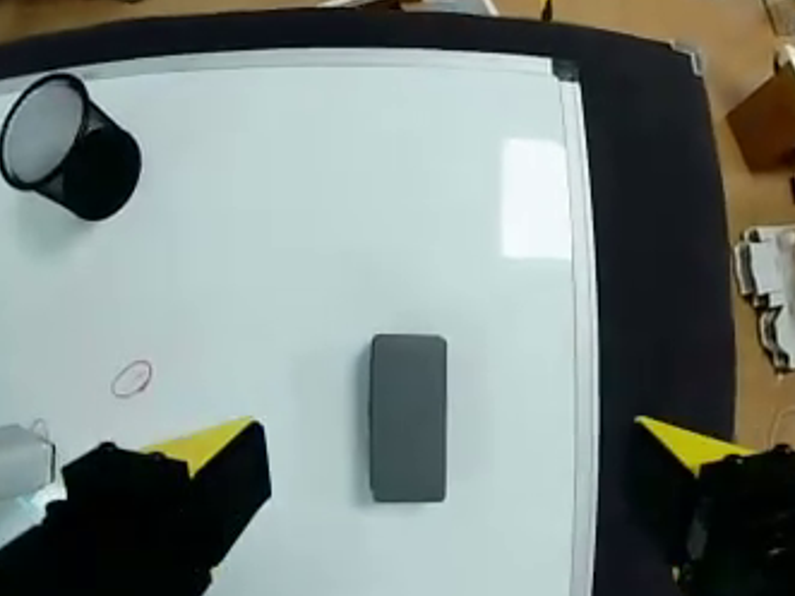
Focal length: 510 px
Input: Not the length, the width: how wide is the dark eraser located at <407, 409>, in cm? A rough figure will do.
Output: 5 cm
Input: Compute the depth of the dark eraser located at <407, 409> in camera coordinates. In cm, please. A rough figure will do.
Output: 31 cm
